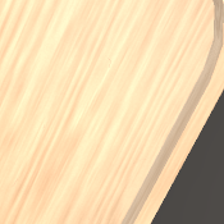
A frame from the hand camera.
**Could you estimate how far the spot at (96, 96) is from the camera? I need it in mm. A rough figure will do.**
Depth: 207 millimeters.

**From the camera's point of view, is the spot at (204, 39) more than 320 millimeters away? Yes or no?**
no

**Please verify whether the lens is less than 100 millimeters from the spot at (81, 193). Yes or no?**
no

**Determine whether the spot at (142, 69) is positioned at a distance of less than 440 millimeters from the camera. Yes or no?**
yes

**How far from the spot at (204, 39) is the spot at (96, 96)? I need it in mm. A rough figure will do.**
Estimated: 56 millimeters.

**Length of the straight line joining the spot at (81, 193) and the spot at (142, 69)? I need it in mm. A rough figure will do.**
Approximately 67 millimeters.

